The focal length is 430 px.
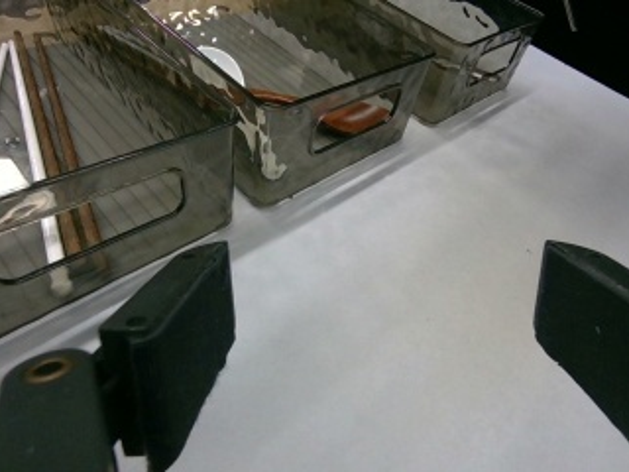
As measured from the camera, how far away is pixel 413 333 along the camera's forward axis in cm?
23.3

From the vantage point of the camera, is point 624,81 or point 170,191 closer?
point 170,191

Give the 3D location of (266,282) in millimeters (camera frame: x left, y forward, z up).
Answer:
(26, 241, -26)

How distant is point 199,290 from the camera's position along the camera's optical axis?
0.083 m

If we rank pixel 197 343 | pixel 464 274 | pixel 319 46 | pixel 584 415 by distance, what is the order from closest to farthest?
pixel 197 343, pixel 584 415, pixel 464 274, pixel 319 46

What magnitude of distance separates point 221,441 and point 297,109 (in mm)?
164

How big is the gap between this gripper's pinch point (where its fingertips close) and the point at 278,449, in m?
0.120

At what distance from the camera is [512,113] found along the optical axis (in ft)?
1.349

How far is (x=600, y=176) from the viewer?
1.199ft

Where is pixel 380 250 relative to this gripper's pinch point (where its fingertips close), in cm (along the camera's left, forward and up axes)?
(-2.2, 15.8, -0.3)

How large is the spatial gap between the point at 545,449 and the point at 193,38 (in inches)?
16.36

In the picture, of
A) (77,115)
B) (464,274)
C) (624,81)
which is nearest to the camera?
(464,274)

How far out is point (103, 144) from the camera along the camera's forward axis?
28.8 centimetres

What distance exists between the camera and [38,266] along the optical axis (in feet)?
0.734

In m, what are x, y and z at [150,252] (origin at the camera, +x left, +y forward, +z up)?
(0.085, 0.229, -0.009)

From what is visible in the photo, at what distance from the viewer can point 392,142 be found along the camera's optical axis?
13.36 inches

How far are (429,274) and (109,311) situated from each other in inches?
7.04

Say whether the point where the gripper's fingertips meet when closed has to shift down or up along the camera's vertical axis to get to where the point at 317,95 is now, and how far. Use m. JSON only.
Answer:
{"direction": "up", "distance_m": 0.083}

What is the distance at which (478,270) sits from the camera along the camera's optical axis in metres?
0.270

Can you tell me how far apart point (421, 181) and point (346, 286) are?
119 mm

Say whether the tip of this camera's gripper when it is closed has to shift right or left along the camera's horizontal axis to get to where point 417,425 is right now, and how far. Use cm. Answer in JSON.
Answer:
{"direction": "right", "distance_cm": 3.0}

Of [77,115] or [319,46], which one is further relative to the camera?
[319,46]

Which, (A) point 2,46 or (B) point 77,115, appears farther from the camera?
(A) point 2,46

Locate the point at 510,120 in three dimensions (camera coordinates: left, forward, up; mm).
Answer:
(-192, 401, 113)

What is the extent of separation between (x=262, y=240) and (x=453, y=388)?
0.445 ft

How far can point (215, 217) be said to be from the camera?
0.809ft

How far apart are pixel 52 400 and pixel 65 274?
160mm
